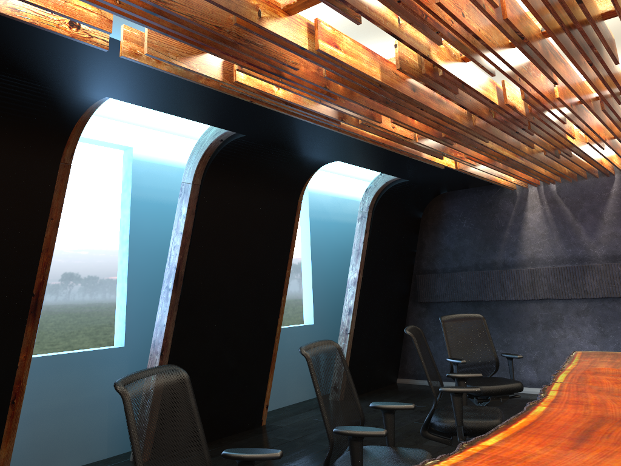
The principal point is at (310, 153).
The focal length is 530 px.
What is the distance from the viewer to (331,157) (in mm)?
6159

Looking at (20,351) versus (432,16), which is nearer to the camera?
(432,16)

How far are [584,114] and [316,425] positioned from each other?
4.57 meters

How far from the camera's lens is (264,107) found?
442cm

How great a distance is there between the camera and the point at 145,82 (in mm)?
3810

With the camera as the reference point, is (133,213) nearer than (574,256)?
Yes

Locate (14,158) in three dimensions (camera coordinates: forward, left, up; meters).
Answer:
(4.05, 2.25, -0.04)

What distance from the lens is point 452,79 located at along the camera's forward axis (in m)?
3.74

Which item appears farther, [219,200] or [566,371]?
[219,200]

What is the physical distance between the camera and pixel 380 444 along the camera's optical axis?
5429 mm

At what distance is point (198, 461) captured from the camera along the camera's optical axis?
8.00ft

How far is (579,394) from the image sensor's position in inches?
136

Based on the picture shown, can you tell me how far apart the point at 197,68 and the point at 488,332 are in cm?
446

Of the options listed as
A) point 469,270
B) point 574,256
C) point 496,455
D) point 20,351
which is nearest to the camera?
point 496,455

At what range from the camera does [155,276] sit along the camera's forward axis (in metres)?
6.21

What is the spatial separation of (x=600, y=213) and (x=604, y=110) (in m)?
3.57

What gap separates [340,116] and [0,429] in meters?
3.62

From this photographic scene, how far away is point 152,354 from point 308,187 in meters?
4.12

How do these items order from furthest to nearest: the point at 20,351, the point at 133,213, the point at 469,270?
the point at 469,270 → the point at 133,213 → the point at 20,351

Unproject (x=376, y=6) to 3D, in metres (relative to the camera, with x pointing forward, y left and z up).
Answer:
(2.88, -0.36, 0.79)

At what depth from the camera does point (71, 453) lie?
5.11 meters

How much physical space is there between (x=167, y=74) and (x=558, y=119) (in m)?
3.34

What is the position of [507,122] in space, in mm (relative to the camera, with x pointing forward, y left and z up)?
(4813, -1786, 274)
